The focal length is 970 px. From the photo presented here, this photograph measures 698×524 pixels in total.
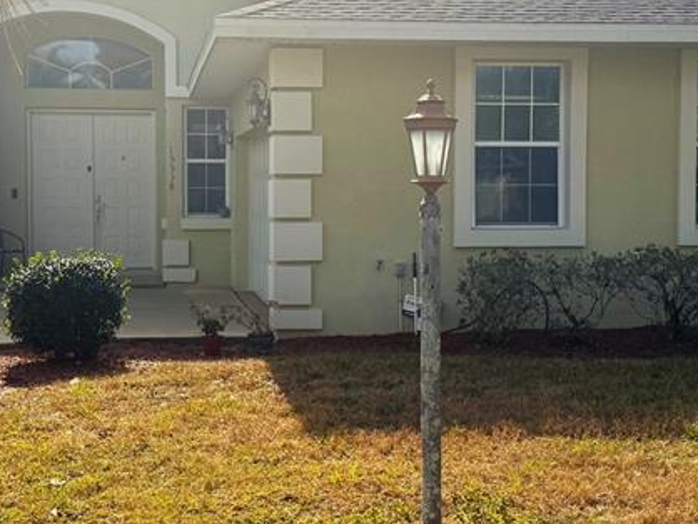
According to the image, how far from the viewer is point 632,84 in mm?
9667

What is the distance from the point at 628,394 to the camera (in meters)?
7.39

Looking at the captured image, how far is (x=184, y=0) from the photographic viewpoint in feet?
46.3

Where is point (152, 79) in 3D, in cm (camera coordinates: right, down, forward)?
(-313, -292, 1522)

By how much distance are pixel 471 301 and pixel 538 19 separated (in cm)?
269

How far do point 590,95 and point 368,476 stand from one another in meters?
5.52

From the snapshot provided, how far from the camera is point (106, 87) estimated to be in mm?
15103

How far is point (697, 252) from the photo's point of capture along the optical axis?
31.9 feet

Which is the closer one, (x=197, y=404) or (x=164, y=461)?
(x=164, y=461)

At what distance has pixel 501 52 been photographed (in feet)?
30.8

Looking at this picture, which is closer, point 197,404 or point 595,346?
point 197,404

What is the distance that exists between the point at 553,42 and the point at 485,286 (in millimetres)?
2380

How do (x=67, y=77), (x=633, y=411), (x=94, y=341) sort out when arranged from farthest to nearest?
(x=67, y=77)
(x=94, y=341)
(x=633, y=411)

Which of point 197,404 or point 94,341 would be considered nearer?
point 197,404

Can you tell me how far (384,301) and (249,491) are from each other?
4.65 metres

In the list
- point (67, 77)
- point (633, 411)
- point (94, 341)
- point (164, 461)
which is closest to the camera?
point (164, 461)

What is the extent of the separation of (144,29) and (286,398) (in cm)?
844

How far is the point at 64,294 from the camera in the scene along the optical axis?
828cm

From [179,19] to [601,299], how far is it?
7.74m

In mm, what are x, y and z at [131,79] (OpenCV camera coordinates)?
(-3480, -2921, 15211)

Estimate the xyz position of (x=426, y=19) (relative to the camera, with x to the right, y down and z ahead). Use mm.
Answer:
(702, -2234, 8881)

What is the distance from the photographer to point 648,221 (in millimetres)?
9813

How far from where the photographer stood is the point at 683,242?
9849 millimetres
